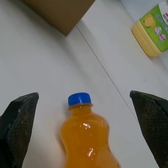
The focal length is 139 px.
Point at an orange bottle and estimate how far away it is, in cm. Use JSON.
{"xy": [86, 134], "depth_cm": 13.7}
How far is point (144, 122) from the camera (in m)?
0.084
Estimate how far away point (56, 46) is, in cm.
23.6
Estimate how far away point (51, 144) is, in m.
0.148
